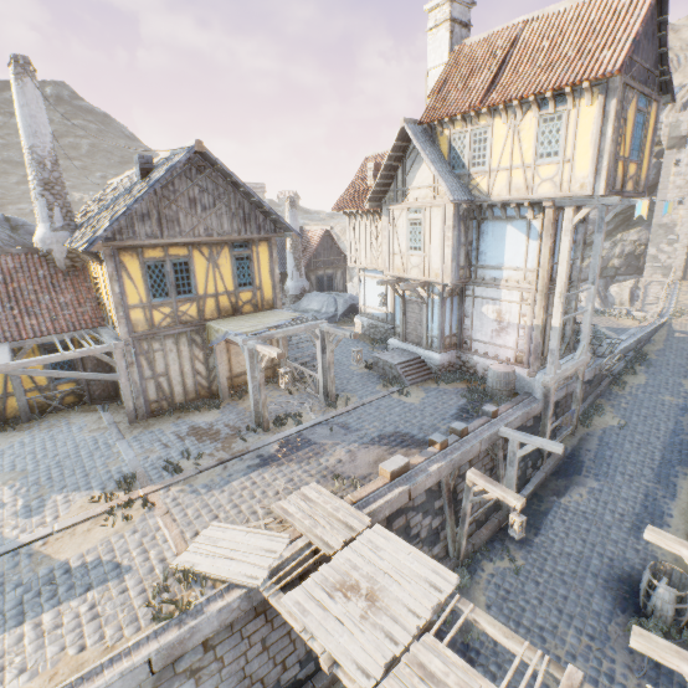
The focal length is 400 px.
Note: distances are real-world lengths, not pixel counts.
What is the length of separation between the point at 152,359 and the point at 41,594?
24.5 ft

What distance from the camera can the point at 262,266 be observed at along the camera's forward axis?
51.3 feet

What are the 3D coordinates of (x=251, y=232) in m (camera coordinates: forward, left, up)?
(14.80, 3.40, 4.12)

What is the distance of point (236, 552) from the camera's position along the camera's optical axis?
320 inches

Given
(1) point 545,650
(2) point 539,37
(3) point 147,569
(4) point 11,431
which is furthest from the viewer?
(4) point 11,431

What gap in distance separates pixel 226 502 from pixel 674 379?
20868mm

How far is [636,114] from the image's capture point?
445 inches

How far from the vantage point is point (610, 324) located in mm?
23305

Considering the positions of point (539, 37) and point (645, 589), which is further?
point (539, 37)

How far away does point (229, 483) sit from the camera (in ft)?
34.4

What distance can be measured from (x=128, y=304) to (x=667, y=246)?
4570cm

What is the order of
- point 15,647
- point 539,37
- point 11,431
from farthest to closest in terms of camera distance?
1. point 11,431
2. point 539,37
3. point 15,647

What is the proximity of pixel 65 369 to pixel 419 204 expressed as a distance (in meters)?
14.7

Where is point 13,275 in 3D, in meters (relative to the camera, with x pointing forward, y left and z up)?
(14.67, 11.82, 2.48)

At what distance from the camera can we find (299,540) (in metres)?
8.23

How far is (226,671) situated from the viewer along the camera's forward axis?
7478 millimetres

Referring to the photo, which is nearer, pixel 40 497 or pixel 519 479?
pixel 40 497

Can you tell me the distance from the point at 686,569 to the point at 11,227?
104 feet

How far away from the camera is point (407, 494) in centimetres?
994

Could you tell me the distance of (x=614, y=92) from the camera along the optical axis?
10.3 metres

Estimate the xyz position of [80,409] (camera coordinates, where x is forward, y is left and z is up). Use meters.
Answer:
(15.22, 9.77, -2.42)

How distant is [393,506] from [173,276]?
33.4ft

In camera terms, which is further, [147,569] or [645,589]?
[645,589]
